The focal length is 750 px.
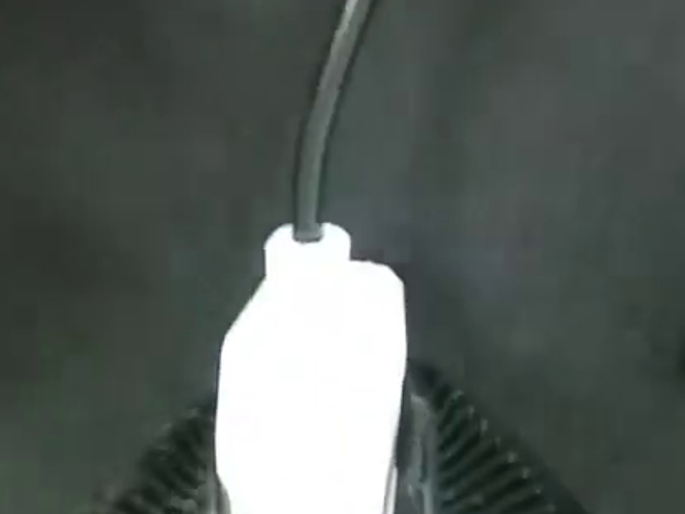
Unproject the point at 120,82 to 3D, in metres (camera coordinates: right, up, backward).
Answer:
(-0.035, 0.028, -0.124)

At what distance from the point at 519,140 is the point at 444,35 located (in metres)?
0.02

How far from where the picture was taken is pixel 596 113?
0.12 meters

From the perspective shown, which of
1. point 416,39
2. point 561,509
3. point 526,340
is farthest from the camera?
point 526,340

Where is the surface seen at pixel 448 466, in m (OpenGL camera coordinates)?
(0.015, -0.029, -0.103)

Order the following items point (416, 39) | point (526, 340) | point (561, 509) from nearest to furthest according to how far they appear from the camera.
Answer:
point (561, 509), point (416, 39), point (526, 340)

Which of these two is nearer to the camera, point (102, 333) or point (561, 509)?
point (561, 509)

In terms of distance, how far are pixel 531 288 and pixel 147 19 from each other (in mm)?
79

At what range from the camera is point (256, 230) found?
0.13m

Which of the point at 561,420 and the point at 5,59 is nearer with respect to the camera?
the point at 5,59

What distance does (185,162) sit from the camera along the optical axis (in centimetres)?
12.9

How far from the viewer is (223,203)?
13.2 cm

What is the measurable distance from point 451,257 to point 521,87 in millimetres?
31

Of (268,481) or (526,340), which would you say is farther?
(526,340)

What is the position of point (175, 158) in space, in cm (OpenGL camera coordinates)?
(-2.8, 1.6, -12.9)

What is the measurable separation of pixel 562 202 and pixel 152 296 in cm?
7.5

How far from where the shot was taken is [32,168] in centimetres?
13.1

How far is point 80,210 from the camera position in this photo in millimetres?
134

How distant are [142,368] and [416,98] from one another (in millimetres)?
73

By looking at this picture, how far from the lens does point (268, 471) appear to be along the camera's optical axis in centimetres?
10.0

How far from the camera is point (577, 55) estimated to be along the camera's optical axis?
0.391 feet

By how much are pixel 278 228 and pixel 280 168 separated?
11mm

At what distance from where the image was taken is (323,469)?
10.0 centimetres
